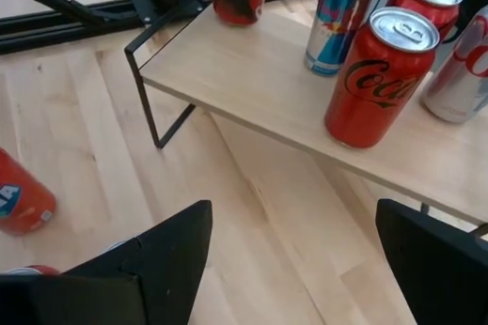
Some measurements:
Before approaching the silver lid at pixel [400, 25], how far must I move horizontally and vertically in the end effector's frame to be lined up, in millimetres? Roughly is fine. 91 to the right, 69 up
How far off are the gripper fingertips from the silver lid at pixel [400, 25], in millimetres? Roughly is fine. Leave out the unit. 202
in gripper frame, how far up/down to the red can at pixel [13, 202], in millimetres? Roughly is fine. 103 down
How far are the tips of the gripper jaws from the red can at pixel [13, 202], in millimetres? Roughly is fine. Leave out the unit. 359
